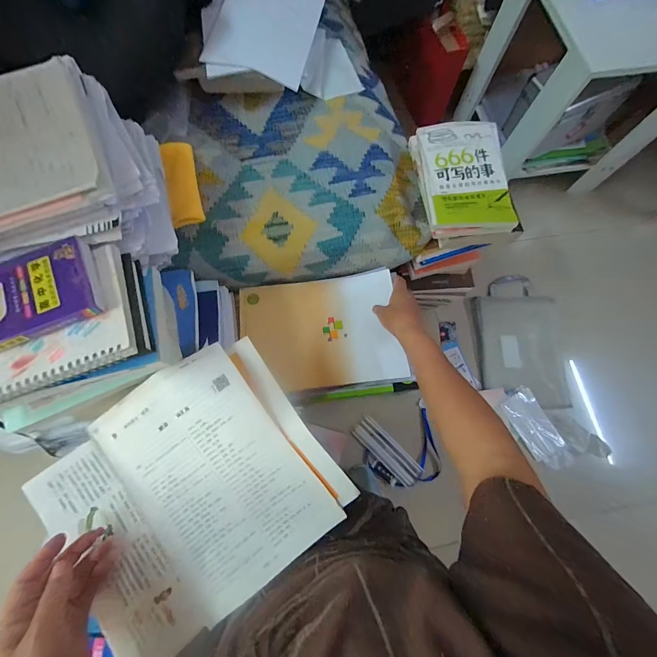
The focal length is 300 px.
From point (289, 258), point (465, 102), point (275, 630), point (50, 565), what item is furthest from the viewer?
point (465, 102)

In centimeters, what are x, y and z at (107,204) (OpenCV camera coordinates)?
(-26.0, -14.6, 34.9)

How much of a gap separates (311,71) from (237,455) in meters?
0.712

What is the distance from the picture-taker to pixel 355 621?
22.3 cm

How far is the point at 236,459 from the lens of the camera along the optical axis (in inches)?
14.75

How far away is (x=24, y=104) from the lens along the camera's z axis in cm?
35.6

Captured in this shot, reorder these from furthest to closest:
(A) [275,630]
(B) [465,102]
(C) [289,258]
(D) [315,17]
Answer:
(B) [465,102], (D) [315,17], (C) [289,258], (A) [275,630]

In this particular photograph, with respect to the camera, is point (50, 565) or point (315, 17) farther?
point (315, 17)

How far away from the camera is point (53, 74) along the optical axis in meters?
0.368

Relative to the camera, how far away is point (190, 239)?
0.486 metres

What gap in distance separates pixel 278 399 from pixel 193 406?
106mm

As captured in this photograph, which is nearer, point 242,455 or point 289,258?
point 242,455

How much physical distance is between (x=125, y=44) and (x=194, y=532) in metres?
0.782

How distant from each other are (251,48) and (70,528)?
82.6 centimetres

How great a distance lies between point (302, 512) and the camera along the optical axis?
382mm

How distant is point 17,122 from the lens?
0.348 meters

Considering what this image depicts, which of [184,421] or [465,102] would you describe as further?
[465,102]

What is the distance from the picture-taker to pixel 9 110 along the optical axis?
35.0cm

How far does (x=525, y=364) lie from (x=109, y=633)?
971mm

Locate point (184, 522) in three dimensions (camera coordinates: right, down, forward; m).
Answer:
(-0.187, 0.253, 0.386)

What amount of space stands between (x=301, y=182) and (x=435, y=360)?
0.383 meters

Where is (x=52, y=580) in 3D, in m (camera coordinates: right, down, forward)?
(-0.287, 0.262, 0.308)

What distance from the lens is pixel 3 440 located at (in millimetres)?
421
